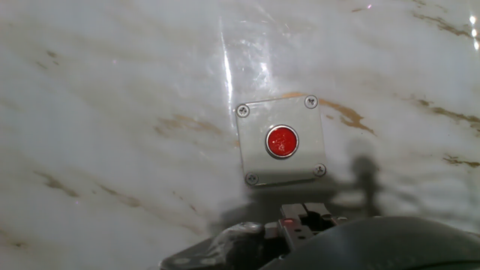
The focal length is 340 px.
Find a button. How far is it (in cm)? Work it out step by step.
Location: (283, 141)
Endpoints: (266, 142), (297, 142)
Span in pixels = 297 - 266 = 31 px
True span ~ 2.6 cm
Distance = focal length * true span / span in pixels = 340 * 2.6 / 31 = 28.5 cm
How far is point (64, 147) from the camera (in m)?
0.38
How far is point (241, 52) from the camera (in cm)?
37.5
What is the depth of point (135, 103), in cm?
37.8
